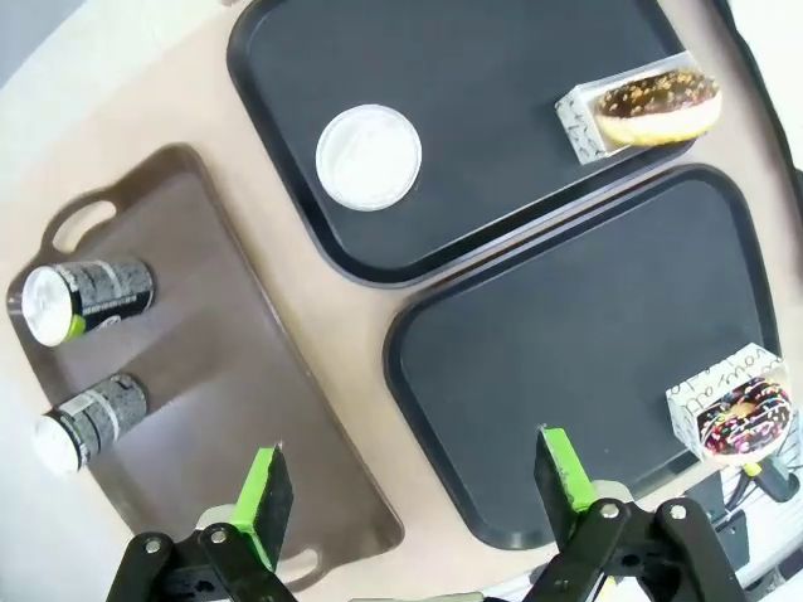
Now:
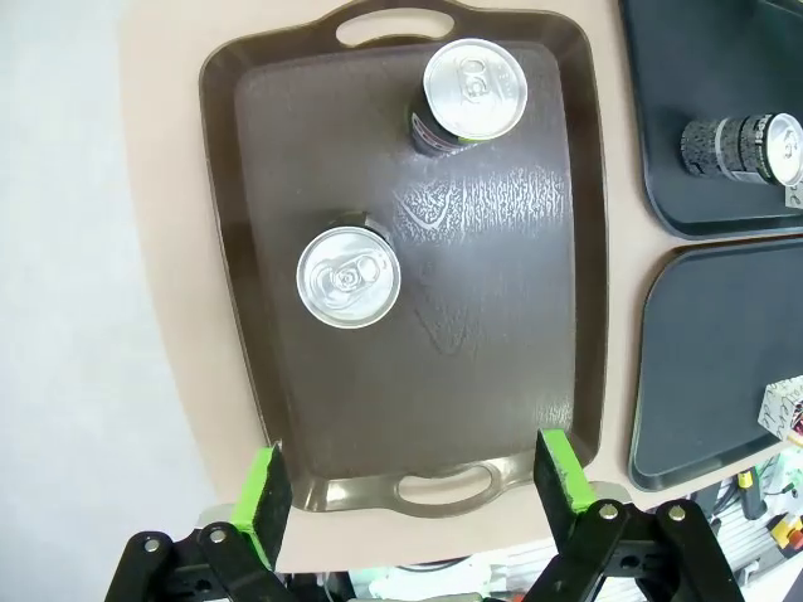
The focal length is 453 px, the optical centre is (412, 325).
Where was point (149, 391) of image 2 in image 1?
[81, 518]
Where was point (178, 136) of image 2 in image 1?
[22, 349]
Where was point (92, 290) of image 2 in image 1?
[27, 457]
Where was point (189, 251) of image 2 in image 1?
hidden
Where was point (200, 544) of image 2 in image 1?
on the gripper
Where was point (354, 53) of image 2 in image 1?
[74, 255]
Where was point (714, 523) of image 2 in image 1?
[735, 518]
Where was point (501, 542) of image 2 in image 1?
out of view
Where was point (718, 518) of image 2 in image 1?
[740, 511]
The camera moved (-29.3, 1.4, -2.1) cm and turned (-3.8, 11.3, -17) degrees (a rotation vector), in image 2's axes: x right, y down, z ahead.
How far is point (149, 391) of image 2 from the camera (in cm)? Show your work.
In image 1: (81, 518)
Lens distortion: too large to triangulate
Estimated depth: about 35.7 cm
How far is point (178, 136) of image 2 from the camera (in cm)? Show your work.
In image 1: (22, 349)
Lens distortion: too large to triangulate
Estimated depth: about 29.2 cm
